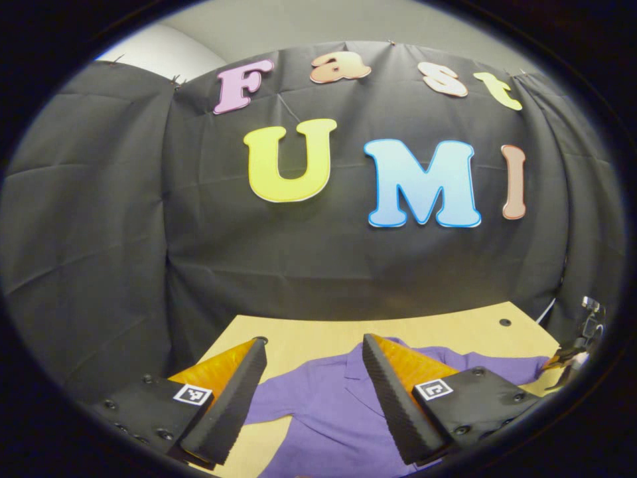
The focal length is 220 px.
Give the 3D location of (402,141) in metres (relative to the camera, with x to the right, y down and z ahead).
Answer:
(0.295, -0.388, 0.627)

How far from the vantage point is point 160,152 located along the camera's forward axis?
33.45 inches

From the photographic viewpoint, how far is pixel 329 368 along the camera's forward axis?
496 mm

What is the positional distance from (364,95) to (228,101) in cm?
67.7

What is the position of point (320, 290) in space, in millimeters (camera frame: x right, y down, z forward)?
(9, 214, 756)

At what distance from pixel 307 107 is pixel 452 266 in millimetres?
910

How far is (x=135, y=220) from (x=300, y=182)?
0.825 metres

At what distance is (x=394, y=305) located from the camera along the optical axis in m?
0.729

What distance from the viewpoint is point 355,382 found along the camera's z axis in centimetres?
42.7

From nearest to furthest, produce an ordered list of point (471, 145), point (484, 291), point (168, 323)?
point (471, 145) < point (484, 291) < point (168, 323)

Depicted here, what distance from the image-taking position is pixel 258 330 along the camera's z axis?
0.711 meters

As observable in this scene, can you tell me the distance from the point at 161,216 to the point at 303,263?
32.99 inches

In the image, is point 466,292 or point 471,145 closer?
point 471,145

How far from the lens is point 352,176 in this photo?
69.7 cm

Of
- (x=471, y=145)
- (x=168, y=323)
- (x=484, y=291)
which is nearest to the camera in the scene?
(x=471, y=145)

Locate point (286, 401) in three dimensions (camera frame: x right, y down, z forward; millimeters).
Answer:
(-73, 445, 364)

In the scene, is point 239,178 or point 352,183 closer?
point 352,183

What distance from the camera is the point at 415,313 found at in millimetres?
730

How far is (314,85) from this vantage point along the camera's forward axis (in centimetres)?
70.2

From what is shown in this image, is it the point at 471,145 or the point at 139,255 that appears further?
the point at 139,255

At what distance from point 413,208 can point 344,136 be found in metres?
0.389

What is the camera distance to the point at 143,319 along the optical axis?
696mm

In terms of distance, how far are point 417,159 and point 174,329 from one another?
147.9 cm
